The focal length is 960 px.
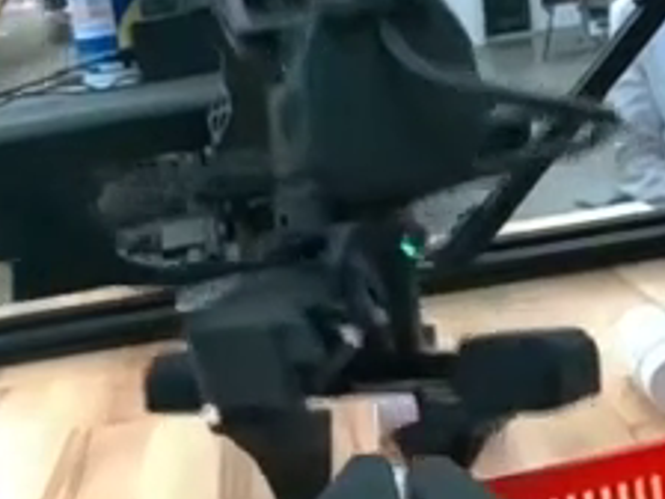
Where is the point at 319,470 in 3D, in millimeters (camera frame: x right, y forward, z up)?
(-6, 410, -96)

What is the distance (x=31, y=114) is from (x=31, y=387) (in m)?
0.522

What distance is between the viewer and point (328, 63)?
314mm

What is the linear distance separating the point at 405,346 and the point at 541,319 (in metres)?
0.354

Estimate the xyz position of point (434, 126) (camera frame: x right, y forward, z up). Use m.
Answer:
(0.033, 0.317, 0.039)

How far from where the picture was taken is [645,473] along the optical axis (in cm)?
38.9

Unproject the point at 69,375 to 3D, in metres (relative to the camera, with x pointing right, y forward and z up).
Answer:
(-0.202, 0.731, -0.097)

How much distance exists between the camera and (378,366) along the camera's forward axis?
383 millimetres

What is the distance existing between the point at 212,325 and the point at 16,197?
866mm

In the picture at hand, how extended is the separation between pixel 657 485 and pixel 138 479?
0.969 feet

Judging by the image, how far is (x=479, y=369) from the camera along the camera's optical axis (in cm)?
34.6

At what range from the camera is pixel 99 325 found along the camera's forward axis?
0.787 meters

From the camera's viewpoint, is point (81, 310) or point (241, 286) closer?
point (241, 286)

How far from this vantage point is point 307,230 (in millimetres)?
384

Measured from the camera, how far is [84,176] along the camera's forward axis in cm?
114.2

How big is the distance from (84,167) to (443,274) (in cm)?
52.7

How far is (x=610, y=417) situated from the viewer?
1.786 feet

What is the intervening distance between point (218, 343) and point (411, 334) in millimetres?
82

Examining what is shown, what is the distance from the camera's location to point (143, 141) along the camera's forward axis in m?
1.135
